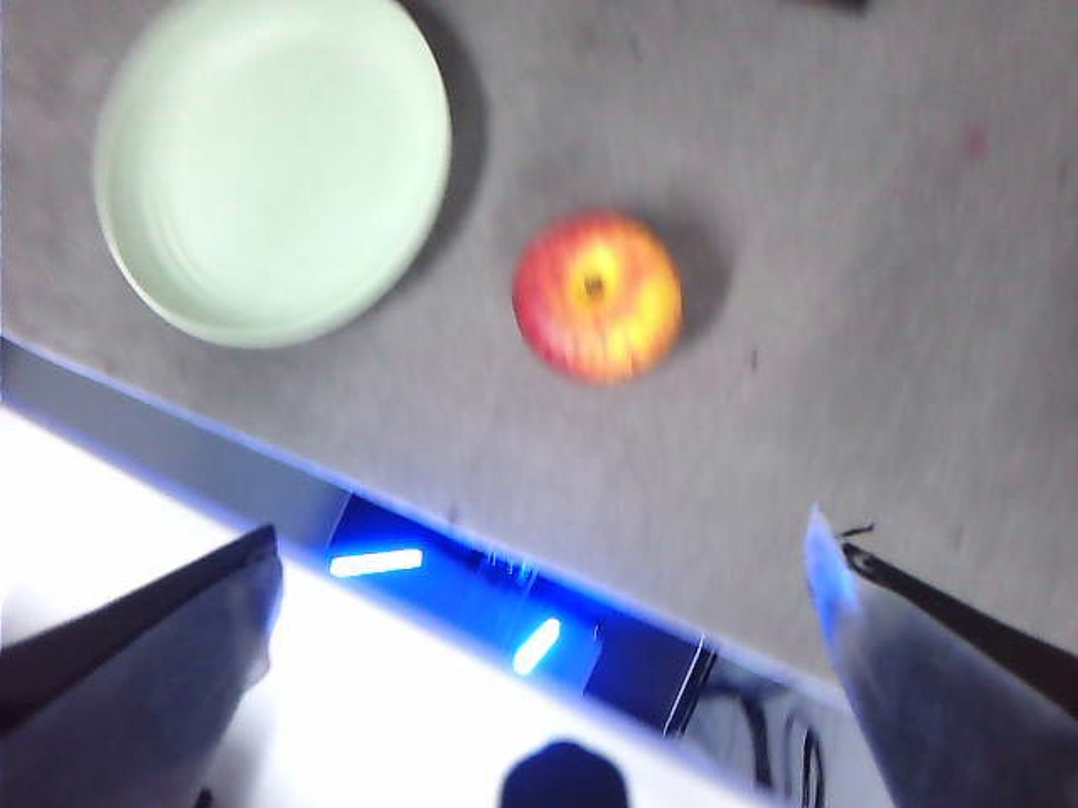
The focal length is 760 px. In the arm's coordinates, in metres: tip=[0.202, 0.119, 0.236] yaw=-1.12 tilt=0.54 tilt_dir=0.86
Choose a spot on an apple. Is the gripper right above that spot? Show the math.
Apple: pixel (597, 287)
Spot straight below the gripper: (660, 517)
Error right in the image ≈ -0.019 m
Error up in the image ≈ 0.094 m
Image right, in the arm's axes = (cos(yaw), sin(yaw)) = (cos(-1.12), sin(-1.12)) = (0.436, -0.900)
Image up, in the arm's axes = (-sin(yaw), cos(yaw)) = (0.900, 0.436)
Move = error right × image right + error up × image up = -0.019 × (0.436, -0.900) + 0.094 × (0.900, 0.436) = (0.076, 0.058) m
New position = tip + move = (0.202, 0.119) + (0.076, 0.058) = (0.278, 0.177) m
Distance to move = √(0.076² + 0.058²) = 0.096 m
Lined up (within 0.02 m)? 0.096 ≥ 0.02, so no
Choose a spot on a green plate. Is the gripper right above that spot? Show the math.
Green plate: pixel (272, 159)
Spot straight below the gripper: (660, 517)
Error right in the image ≈ -0.203 m
Error up in the image ≈ 0.186 m
Image right, in the arm's axes = (cos(yaw), sin(yaw)) = (cos(-1.12), sin(-1.12)) = (0.436, -0.900)
Image up, in the arm's axes = (-sin(yaw), cos(yaw)) = (0.900, 0.436)
Move = error right × image right + error up × image up = -0.203 × (0.436, -0.900) + 0.186 × (0.900, 0.436) = (0.079, 0.264) m
New position = tip + move = (0.202, 0.119) + (0.079, 0.264) = (0.281, 0.383) m
Distance to move = √(0.079² + 0.264²) = 0.276 m
Lined up (within 0.02 m)? 0.276 ≥ 0.02, so no
